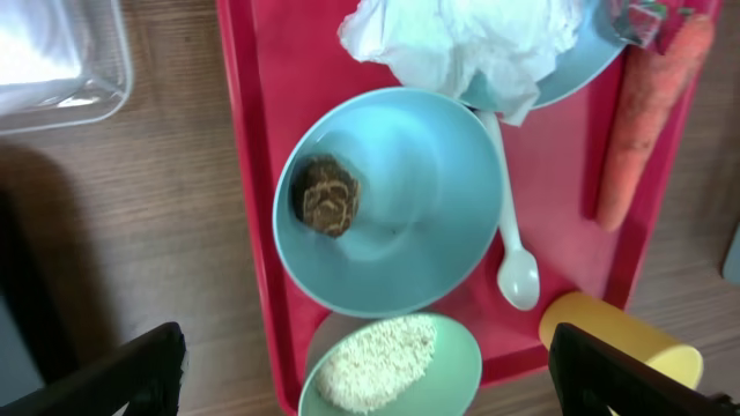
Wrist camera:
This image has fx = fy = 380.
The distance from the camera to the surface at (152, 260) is 208 millimeters.
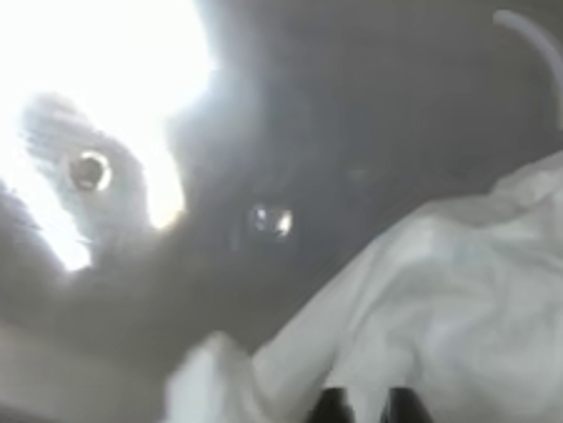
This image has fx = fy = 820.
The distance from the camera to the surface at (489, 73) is 226 millimeters.
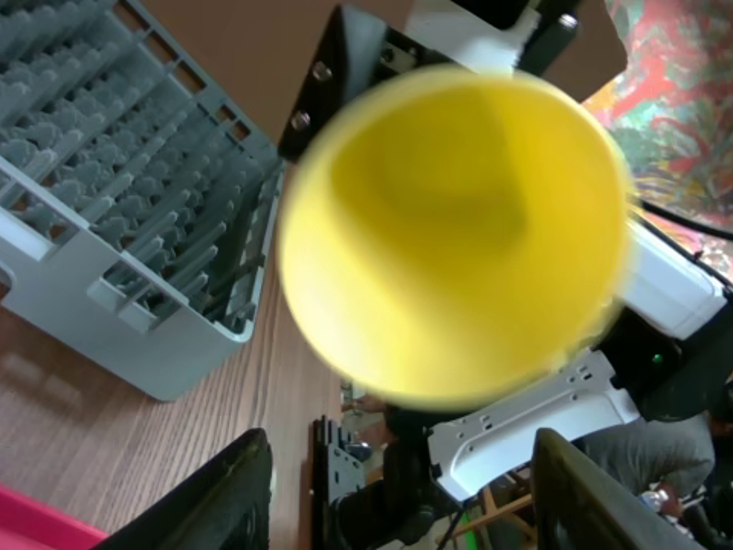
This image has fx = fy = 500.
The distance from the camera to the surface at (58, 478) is 366 millimeters.
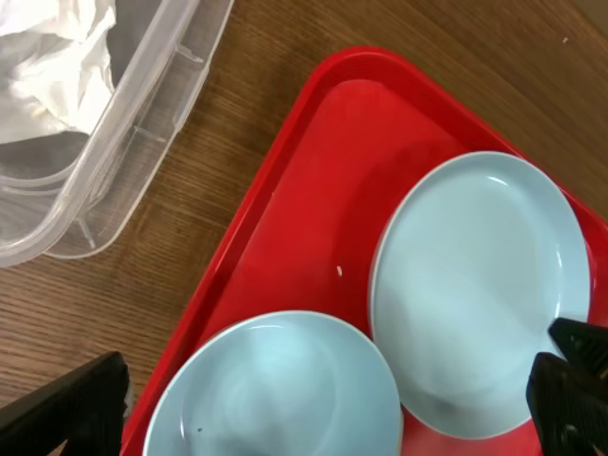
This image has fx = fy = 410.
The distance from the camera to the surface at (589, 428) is 71 millimeters.
